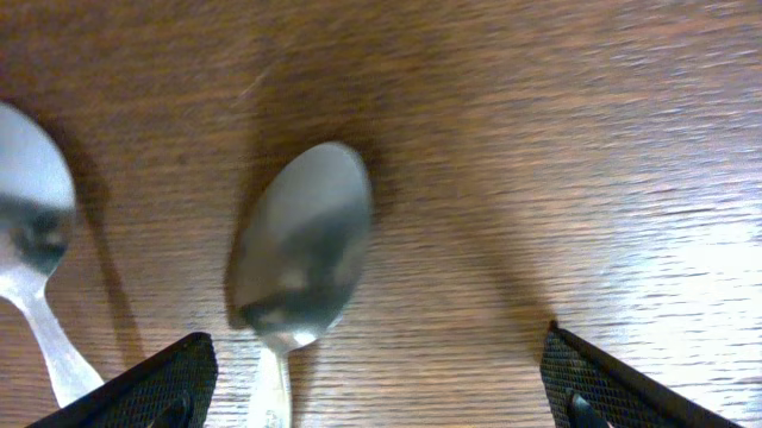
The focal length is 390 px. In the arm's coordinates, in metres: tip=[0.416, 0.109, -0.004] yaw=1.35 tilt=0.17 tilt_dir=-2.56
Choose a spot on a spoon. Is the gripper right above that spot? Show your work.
Spoon: at (38, 197)
Going straight down, the gripper lands at: (380, 337)
Error right in the image: about -0.082 m
Error up in the image: about 0.036 m
Image right, in the arm's axes = (cos(yaw), sin(yaw)) = (cos(1.35), sin(1.35)) = (0.219, 0.976)
Image up, in the arm's axes = (-sin(yaw), cos(yaw)) = (-0.976, 0.219)
Move = error right * image right + error up * image up = -0.082 * (0.219, 0.976) + 0.036 * (-0.976, 0.219) = (-0.053, -0.072) m
New position = tip + move = (0.416, 0.109) + (-0.053, -0.072) = (0.363, 0.037) m
Distance to move = sqrt((-0.053)^2 + (-0.072)^2) = 0.089 m
Lined up (within 0.02 m)? 0.089 >= 0.02, so no
